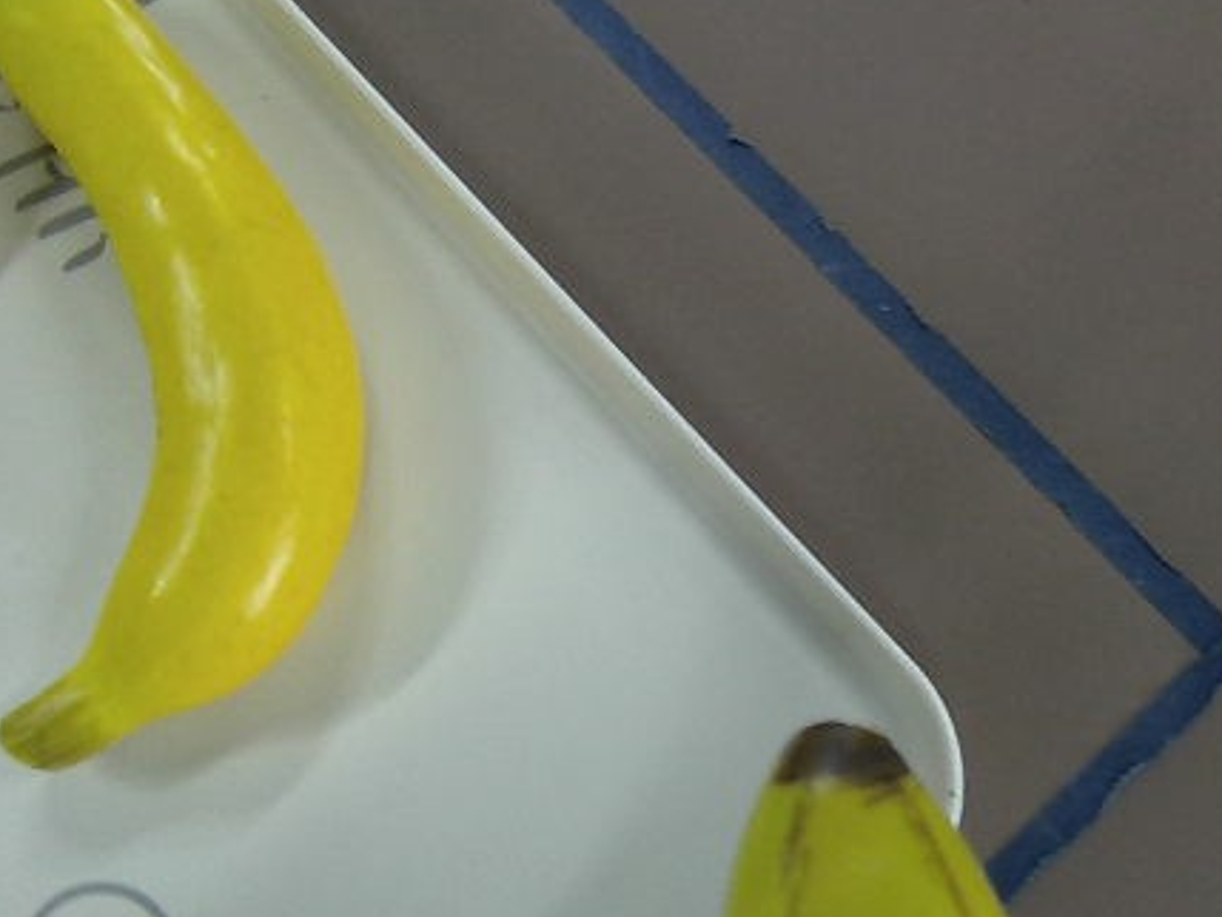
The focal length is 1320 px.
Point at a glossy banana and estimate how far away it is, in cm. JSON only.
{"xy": [232, 556], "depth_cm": 27.2}
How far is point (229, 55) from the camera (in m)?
0.331
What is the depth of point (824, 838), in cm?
14.0
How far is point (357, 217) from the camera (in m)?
0.320
